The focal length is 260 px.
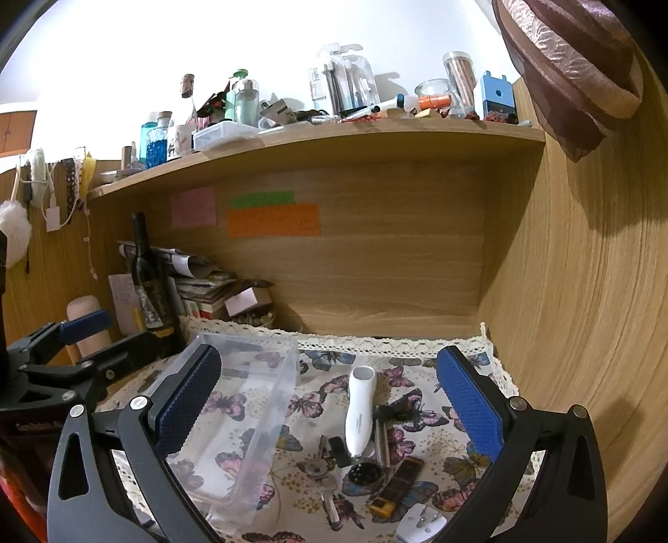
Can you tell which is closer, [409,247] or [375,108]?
[375,108]

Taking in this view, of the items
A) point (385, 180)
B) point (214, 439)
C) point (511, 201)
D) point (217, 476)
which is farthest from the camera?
point (385, 180)

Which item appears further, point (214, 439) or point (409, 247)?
point (409, 247)

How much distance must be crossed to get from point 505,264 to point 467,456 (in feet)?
0.897

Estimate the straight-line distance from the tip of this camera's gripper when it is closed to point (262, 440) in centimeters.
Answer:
15.7

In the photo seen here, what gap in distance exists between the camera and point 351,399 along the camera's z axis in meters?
0.307

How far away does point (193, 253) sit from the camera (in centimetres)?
56.7

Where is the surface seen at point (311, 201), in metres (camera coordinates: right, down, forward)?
(-0.030, -0.144, 0.472)

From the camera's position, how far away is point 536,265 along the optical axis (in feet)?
0.762

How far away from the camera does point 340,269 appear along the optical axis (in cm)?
49.9

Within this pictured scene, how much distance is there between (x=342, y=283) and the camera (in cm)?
50.7

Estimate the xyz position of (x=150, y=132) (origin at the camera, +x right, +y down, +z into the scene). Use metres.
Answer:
(-0.301, -0.247, 0.310)

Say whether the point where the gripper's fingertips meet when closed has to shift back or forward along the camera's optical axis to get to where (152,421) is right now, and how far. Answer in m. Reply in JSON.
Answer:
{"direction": "back", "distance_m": 0.078}

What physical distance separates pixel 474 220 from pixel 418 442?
376 mm

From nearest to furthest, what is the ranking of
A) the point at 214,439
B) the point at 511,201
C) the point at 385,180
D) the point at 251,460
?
the point at 251,460, the point at 214,439, the point at 511,201, the point at 385,180

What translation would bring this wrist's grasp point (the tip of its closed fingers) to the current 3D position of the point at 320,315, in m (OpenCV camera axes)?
(-0.016, 0.042, 0.406)

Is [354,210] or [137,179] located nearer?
[137,179]

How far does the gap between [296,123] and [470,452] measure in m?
0.415

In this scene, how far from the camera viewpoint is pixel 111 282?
16.88 inches

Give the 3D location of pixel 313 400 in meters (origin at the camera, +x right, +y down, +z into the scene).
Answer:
(-0.020, 0.171, 0.333)

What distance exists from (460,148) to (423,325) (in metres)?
0.342

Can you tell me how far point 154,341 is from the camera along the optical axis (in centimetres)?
11.8

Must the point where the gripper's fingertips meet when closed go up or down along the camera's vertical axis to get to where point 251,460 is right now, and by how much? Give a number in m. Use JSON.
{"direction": "down", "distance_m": 0.119}

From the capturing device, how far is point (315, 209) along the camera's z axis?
475mm

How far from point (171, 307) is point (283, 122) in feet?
1.307

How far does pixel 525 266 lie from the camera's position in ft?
0.857

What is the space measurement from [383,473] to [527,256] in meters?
0.305
